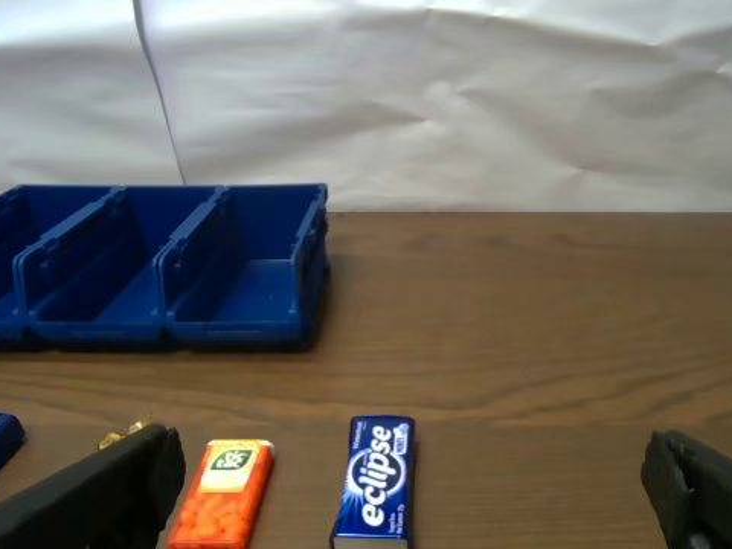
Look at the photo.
How much farther forward along the gripper's pointing direction is the blue packet at 371,526 than the fingertips (cm)?
I'd say 8.0 cm.
What is the fingertip distance to the orange box at 218,510 (cm)?
20.5 cm.
How far do the fingertips need to slide left or right to match up with the blue packet at 371,526 (cm)?
Approximately 2.4 cm left.
